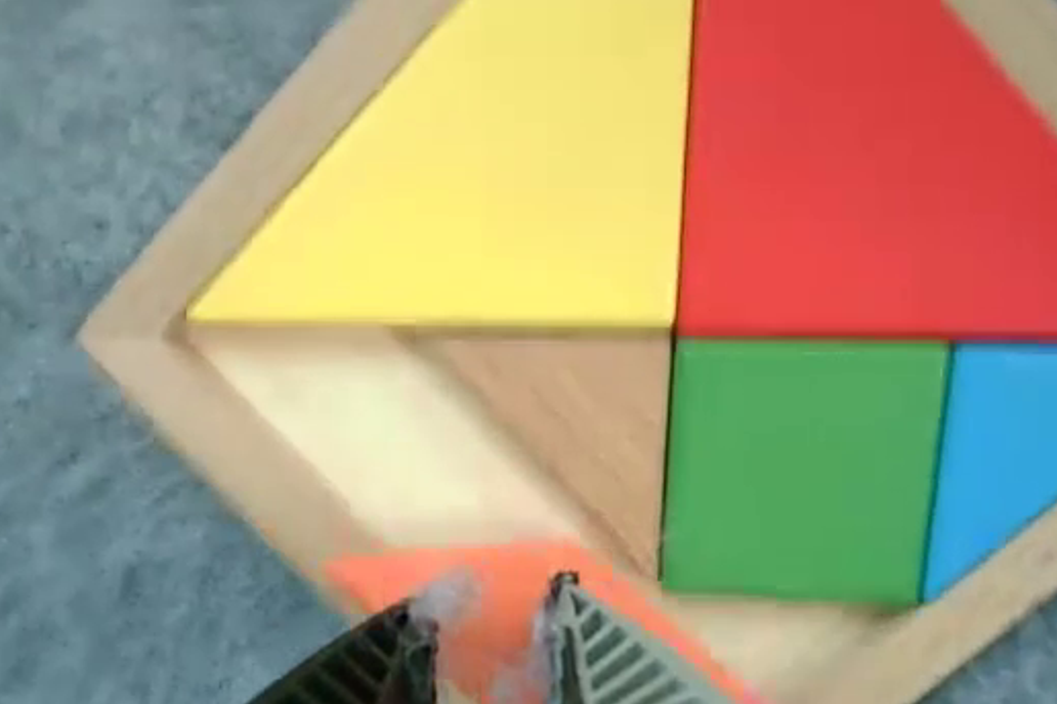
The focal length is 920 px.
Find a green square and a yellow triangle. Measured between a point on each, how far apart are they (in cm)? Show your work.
Green square: at (801, 441), depth ~ 12.2 cm
Yellow triangle: at (502, 191), depth ~ 11.9 cm
Offset in the image plane ~ 5.1 cm
Depth offset = 12.2 - 11.9 = 0.3 cm
Distance = sqrt(offset in the image plane**2 + depth offset**2) = sqrt(5.1**2 + 0.3**2) = 5.1 cm
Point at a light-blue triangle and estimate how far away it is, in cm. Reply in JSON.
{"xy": [1039, 416], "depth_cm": 11.7}
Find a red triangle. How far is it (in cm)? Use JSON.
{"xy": [879, 191], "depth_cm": 11.3}
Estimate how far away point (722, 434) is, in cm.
12.3
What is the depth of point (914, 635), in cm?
12.7
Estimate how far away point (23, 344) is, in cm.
13.6
